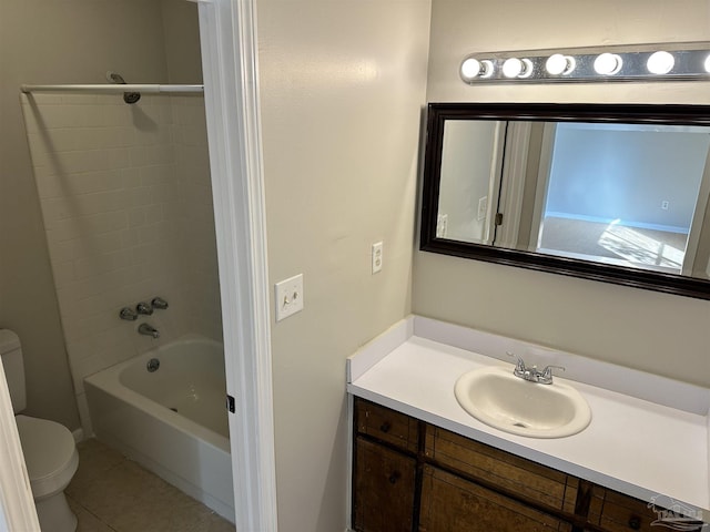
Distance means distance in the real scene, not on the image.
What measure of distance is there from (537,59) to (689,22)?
1.38 ft

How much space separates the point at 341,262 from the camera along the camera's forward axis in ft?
5.44

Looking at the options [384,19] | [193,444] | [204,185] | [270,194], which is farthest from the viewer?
[204,185]

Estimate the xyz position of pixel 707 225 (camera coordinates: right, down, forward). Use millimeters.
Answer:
(1088, -125, 1542)

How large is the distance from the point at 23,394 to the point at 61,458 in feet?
1.51

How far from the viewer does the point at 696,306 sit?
161 cm

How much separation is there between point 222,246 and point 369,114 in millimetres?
678

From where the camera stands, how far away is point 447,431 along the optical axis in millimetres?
1661

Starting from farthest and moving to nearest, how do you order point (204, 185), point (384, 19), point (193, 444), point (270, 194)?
1. point (204, 185)
2. point (193, 444)
3. point (384, 19)
4. point (270, 194)

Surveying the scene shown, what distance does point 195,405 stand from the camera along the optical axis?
2.96 metres

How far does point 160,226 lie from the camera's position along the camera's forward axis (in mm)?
2842

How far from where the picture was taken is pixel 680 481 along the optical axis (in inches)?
54.2

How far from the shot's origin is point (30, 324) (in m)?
2.38

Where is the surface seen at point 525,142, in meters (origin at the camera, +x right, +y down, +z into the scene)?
(0.61, -0.44, 1.77)

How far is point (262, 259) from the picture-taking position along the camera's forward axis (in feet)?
4.32

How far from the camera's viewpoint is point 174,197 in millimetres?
2873

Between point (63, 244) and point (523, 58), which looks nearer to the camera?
point (523, 58)

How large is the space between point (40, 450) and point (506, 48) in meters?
2.39

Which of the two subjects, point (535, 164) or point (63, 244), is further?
point (63, 244)

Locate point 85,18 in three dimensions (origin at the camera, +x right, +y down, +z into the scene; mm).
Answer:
(-1242, -1145, 2305)

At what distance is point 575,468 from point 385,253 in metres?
0.94

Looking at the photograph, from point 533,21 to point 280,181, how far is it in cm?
104

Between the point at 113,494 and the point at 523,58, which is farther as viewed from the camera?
the point at 113,494
